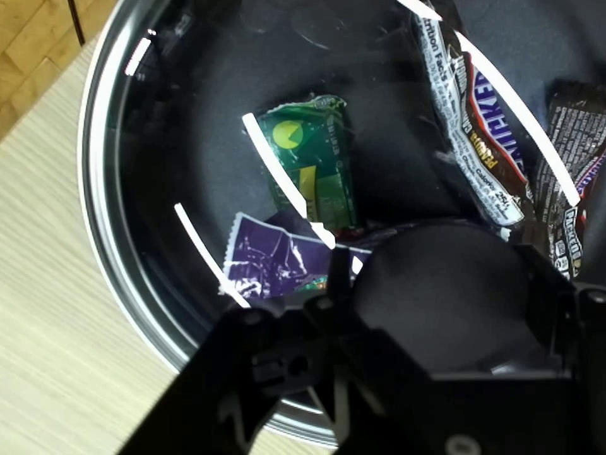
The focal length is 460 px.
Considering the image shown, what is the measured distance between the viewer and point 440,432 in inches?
2.74

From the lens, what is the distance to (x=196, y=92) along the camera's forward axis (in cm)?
23.9

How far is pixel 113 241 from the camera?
214 millimetres

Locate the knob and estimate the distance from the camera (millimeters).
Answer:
[444, 296], 142 millimeters

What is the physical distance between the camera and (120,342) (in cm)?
32.3

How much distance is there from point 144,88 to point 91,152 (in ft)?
0.123

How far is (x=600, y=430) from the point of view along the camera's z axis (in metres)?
0.067

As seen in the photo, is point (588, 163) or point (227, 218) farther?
point (227, 218)

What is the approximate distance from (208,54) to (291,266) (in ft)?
0.366

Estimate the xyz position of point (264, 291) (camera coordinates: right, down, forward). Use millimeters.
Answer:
(-18, 30, 218)

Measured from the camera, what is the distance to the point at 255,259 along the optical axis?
0.210 m

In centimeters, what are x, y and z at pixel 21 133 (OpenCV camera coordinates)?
(-14.9, -5.1, 26.1)

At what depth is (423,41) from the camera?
0.686 feet

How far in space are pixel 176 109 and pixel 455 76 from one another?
14.0 cm

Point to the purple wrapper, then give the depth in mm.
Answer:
(274,259), 210 mm

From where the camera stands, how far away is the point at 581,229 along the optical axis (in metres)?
0.233

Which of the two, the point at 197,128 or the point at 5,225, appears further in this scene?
the point at 5,225

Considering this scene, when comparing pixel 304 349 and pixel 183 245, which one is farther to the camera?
pixel 183 245

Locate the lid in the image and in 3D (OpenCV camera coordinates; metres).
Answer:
[389, 158], at (0.047, -0.038, 0.247)

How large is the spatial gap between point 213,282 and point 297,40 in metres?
0.148
